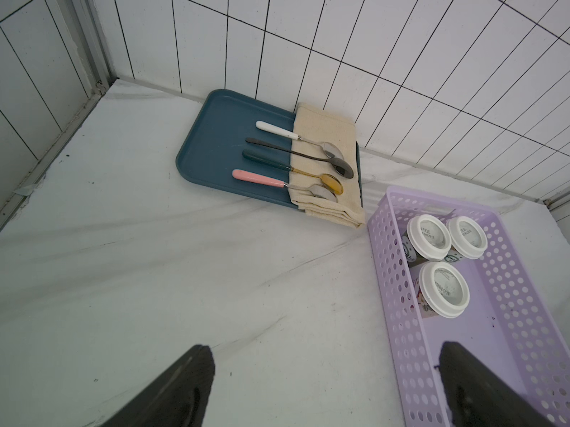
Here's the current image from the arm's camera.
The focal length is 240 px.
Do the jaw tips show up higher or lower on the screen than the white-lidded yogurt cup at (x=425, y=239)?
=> lower
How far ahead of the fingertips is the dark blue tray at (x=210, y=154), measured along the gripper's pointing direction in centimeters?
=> 33.3
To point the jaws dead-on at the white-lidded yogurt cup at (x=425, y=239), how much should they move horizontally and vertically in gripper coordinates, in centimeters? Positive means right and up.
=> 15.7, -9.9
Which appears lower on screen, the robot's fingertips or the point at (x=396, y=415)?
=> the point at (x=396, y=415)
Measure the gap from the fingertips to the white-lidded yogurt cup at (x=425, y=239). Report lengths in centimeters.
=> 30.1
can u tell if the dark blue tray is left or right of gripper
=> left
